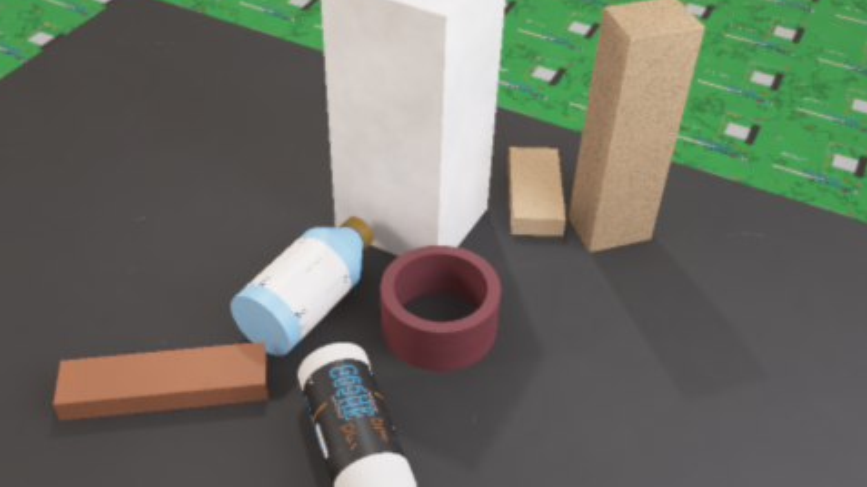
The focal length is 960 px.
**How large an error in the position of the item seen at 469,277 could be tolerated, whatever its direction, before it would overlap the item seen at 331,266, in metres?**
0.026m.

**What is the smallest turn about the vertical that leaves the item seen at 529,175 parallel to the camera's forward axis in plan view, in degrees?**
0 deg.

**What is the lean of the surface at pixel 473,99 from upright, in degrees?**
0 deg.

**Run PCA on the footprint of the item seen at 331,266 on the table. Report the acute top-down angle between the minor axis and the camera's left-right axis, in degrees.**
32 deg.

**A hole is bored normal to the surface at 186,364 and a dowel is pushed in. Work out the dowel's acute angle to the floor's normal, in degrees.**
0 deg.

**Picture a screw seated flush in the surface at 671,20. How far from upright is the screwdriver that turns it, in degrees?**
1 deg.

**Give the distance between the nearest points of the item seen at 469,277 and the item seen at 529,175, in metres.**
0.083m.

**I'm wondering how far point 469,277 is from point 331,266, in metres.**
0.117m.

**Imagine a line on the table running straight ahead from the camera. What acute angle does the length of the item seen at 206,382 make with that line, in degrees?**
80 deg.

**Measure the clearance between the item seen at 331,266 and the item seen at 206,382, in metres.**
0.005m.

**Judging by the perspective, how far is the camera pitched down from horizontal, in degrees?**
44 deg.

